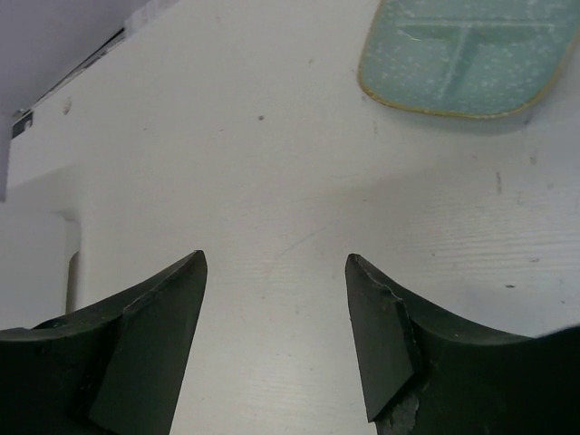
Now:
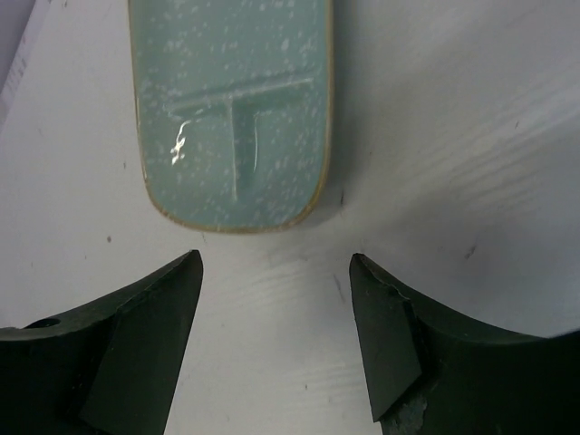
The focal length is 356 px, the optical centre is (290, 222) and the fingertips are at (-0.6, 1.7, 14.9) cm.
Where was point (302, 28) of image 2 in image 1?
out of view
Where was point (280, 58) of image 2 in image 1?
[524, 9]
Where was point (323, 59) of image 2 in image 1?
[574, 14]
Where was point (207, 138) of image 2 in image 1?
[420, 54]
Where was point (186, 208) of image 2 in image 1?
[389, 95]
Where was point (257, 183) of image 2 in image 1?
[460, 92]
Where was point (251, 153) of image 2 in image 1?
[463, 71]
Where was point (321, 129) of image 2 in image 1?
[549, 61]
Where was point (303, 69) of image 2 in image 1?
[545, 19]
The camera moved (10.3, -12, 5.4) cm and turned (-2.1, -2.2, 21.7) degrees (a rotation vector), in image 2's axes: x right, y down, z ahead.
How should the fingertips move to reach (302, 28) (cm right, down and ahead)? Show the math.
In image 1: out of view, so can't triangulate
Depth by eye ≈ 15.6 cm
Right of the camera = (x - centre x) * depth / focal length = (302 - 290) * 15.6 / 356 = 0.5 cm
Down from the camera = (y - centre y) * depth / focal length = (28 - 222) * 15.6 / 356 = -8.5 cm
Offset = (right, down, depth) - fingertips = (0.5, -8.5, 15.6) - (-0.6, 1.7, 14.9) = (1.1, -10.2, 0.7) cm
Would the fingertips close on that exact spot? no
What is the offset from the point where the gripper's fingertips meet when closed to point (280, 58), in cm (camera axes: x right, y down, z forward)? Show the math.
In image 1: (524, 9)
Lens distortion: small
With the camera's turn undone = (524, 9) rotated by (2.1, 2.2, -21.7) degrees = (447, -92)
Parallax in x = 447 - 280 = 167 px
Pixels from centre = 447 - 290 = 157 px
Depth = (focal length * move right - pixels from centre * move ahead) / parallax = (356 * 10.3 - 157 * 5.4) / 167 = (3666.8 - 847.8) / 167 = 2819 / 167 = 16.9 cm
Right of the camera = (x - centre x) * depth / focal length = (280 - 290) * 16.9 / 356 = -0.5 cm
Down from the camera = (y - centre y) * depth / focal length = (58 - 222) * 16.9 / 356 = -7.8 cm
Offset = (right, down, depth) - fingertips = (-0.5, -7.8, 16.9) - (-0.6, 1.7, 14.9) = (0.1, -9.5, 2.0) cm
Would the fingertips close on that exact spot? no
